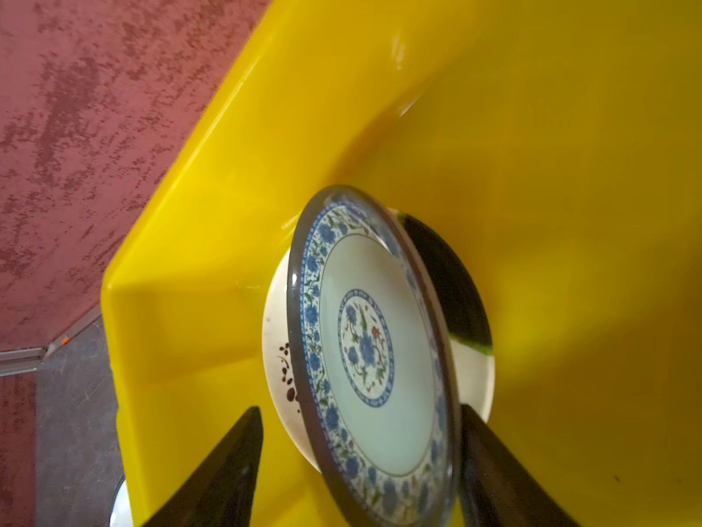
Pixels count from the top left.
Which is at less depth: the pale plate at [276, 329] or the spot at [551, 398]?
spot at [551, 398]
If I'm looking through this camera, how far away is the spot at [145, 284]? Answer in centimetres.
18.9
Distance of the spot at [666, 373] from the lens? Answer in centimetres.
11.7
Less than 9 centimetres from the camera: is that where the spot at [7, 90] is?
No
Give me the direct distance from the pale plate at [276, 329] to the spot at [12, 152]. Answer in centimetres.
21.3
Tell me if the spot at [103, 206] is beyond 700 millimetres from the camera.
No
